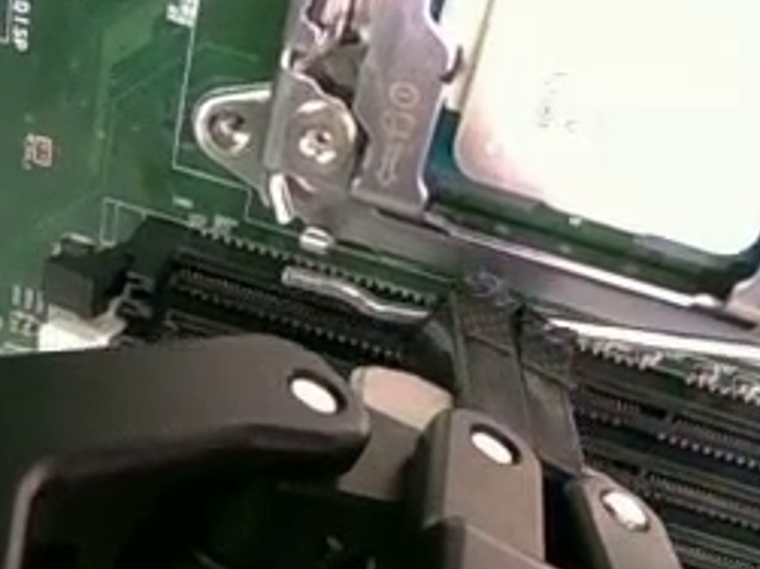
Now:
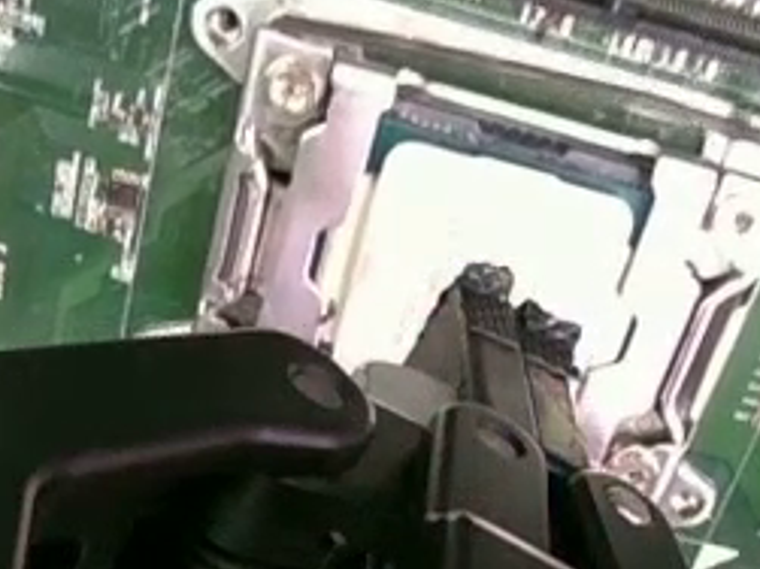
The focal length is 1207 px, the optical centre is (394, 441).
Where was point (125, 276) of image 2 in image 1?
[186, 18]
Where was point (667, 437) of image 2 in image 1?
out of view
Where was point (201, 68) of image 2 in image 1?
out of view
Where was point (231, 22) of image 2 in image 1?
out of view
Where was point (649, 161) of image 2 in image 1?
out of view
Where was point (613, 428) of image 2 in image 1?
out of view
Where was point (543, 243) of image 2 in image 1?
out of view
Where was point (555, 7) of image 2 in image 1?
out of view
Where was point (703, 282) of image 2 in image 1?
out of view
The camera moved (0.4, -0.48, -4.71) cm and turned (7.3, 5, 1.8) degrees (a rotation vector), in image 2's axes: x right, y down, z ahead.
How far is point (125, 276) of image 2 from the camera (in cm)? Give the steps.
Match in image 1: (186, 18)
Lens distortion: small
Without the rotation = (186, 18) rotated by (-7.3, -5, -1.8) degrees = (74, 186)
Disparity in y = 186 - 276 = -90 px
Pixels from centre = 186 - 441 = -255 px
Depth = (focal length * move down - pixels from centre * move ahead) / disparity = (1207 * (-0.48) - (-255) * (-4.71)) / (-90) = (-579.36 - 1201.05) / (-90) = -1780.41 / (-90) = 19.8 cm
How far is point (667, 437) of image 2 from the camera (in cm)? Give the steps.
Match in image 1: out of view, so can't triangulate
Estimated depth: about 19.8 cm
